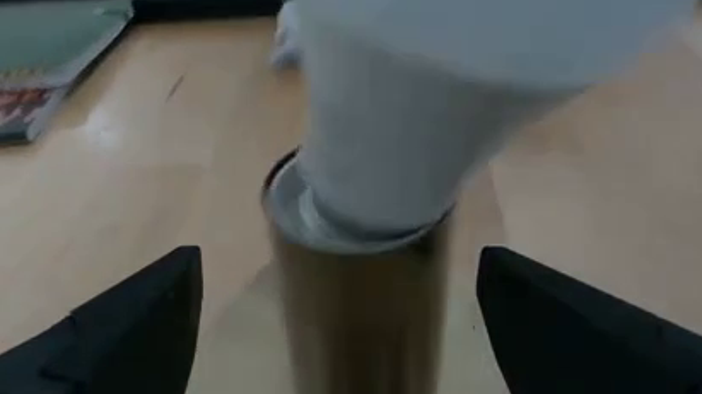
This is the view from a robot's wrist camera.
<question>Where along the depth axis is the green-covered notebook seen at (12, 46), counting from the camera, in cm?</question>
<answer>Estimated at 36.8 centimetres.</answer>
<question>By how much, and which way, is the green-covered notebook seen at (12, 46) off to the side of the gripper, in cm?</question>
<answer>19.5 centimetres left or so.</answer>
